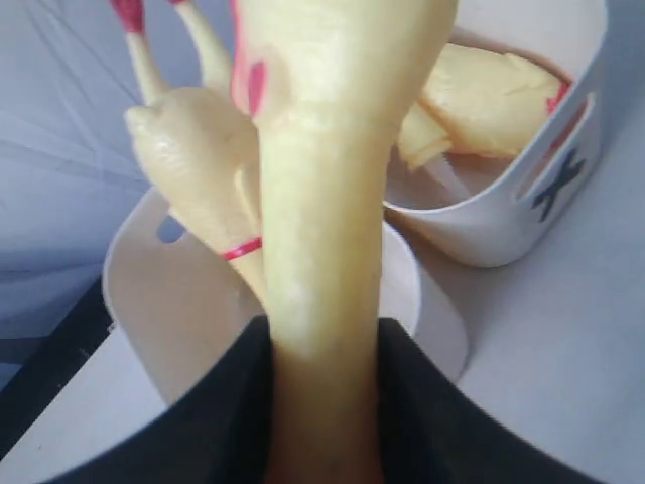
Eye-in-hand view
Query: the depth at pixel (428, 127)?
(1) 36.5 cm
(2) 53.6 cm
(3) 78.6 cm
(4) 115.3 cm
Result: 1
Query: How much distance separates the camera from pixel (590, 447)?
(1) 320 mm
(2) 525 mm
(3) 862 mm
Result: 1
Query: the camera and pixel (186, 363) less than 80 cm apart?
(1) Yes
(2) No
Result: 1
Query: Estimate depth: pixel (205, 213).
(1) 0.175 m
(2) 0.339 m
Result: 2
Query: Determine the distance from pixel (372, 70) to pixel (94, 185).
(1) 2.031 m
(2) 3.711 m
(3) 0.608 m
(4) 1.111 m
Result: 3
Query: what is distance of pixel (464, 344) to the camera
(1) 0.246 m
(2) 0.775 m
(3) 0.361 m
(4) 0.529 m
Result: 3
